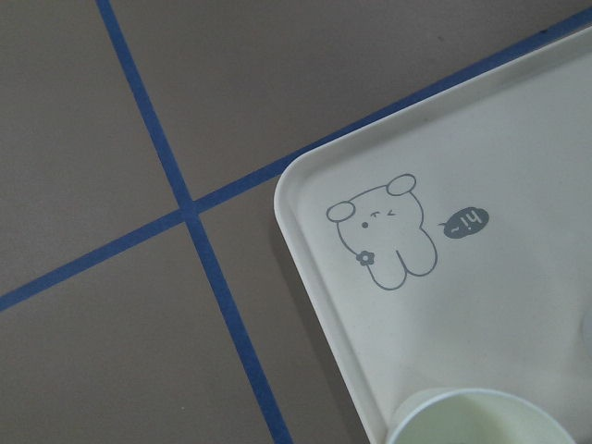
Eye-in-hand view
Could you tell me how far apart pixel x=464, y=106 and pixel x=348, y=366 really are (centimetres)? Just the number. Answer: 17.9
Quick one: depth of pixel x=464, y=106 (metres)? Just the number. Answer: 0.278
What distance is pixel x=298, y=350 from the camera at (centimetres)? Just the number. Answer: 25.6
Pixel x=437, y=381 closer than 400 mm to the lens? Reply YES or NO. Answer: YES.
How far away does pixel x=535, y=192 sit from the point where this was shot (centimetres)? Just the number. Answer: 26.0
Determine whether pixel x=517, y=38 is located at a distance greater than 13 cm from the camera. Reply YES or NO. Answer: YES.
